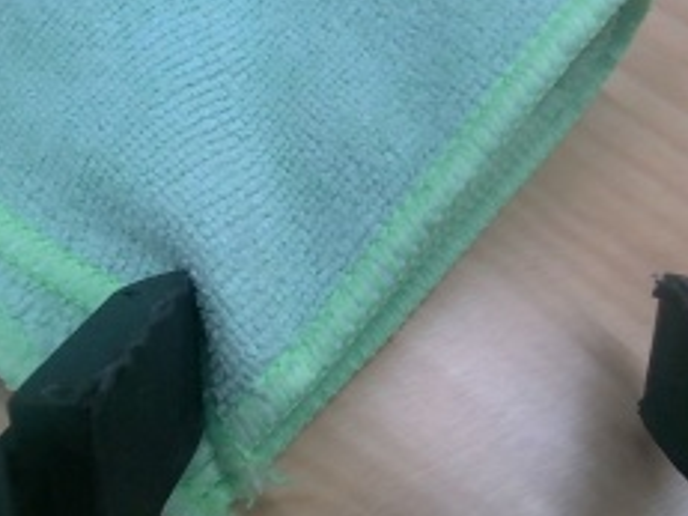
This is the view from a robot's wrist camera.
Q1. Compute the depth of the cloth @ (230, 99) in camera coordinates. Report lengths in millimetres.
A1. 107 millimetres

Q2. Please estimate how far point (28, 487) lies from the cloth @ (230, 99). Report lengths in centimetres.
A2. 6.7 centimetres

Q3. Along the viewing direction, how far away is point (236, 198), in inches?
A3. 3.8 inches

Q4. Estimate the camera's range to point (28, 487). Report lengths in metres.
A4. 0.062 metres

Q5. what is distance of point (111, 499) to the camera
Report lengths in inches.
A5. 2.5 inches

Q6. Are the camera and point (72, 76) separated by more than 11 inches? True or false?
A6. false

